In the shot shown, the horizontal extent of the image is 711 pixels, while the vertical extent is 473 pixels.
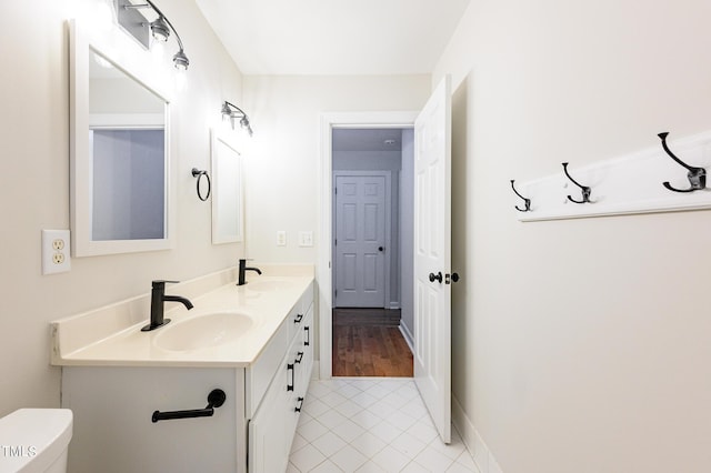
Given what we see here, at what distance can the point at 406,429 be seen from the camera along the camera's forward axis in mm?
1816

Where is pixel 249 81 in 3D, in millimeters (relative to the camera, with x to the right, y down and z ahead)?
(-818, -1195, 2383)

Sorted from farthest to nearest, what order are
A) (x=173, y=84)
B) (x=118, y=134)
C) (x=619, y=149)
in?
(x=173, y=84)
(x=118, y=134)
(x=619, y=149)

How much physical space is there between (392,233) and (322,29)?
3.15m

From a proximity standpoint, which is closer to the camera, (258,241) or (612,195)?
(612,195)

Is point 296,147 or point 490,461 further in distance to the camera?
point 296,147

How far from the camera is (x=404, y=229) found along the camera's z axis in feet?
12.3

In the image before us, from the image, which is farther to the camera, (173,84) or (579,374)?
(173,84)

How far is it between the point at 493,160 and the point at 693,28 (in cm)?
82

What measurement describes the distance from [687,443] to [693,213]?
0.45m

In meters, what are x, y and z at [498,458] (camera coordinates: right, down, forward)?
(0.62, 0.96, 1.34)

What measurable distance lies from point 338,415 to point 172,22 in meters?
2.30

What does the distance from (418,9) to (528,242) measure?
1402 millimetres

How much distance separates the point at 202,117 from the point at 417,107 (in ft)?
5.00

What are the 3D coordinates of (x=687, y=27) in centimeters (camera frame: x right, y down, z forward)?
(64, -40, 60)

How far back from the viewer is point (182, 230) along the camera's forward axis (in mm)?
1514

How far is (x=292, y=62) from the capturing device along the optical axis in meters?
2.21

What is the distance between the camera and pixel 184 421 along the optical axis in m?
0.86

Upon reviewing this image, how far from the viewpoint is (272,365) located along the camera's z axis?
3.71ft

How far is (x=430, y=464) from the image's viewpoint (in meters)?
1.55

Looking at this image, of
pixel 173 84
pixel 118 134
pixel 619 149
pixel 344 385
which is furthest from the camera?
pixel 344 385

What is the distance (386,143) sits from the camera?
415 cm

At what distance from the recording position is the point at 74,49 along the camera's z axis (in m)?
0.91
